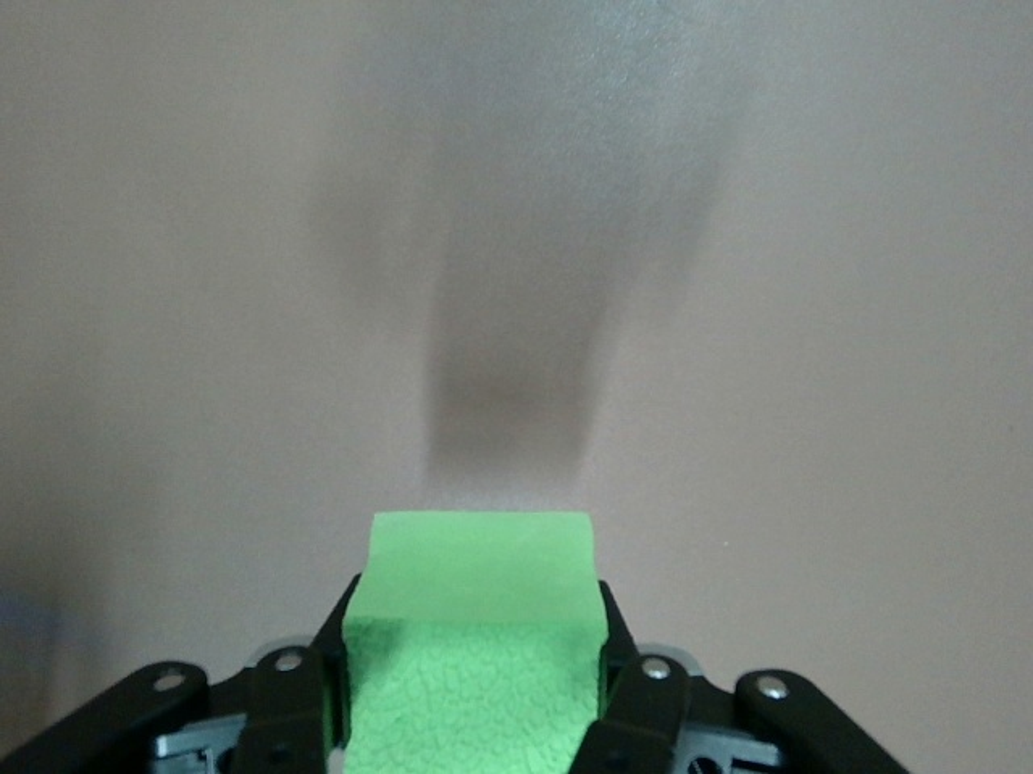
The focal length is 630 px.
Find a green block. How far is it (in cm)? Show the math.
Position in the image: (475, 621)
Edges: (346, 643), (602, 643)
Apparent size = 602 - 346 = 256 px
Actual size ≈ 5.1 cm
Distance = focal length × actual size / apparent size = 630 × 5.1 / 256 = 12.6 cm
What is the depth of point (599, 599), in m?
0.133
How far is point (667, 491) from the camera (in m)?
0.263
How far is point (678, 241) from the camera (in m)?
0.241
